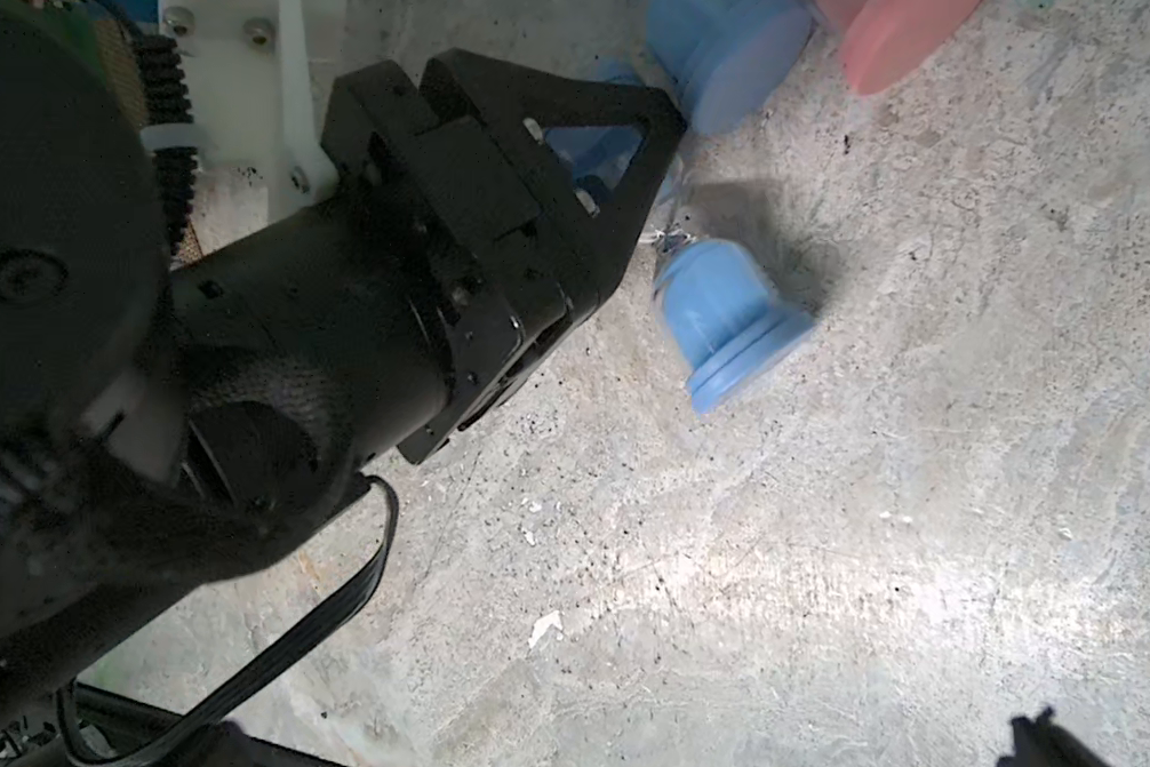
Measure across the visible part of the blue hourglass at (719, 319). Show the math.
Physical size ≈ 4.4 cm
Edge pixels: (669, 257), (761, 372)
Size in pixels = √((761 - 669)² + (372 - 257)²) = 147 px
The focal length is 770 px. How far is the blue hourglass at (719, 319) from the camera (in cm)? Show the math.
Distance from the camera = focal length · physical size / size in pixels = 770 · 4.4 / 147 = 23.0 cm
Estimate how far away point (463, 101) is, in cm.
17.7
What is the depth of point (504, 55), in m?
0.297
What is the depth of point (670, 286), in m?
0.240
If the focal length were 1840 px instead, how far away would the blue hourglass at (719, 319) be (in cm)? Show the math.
Distance from the camera = focal length · physical size / size in pixels = 1840 · 4.4 / 147 = 55.1 cm
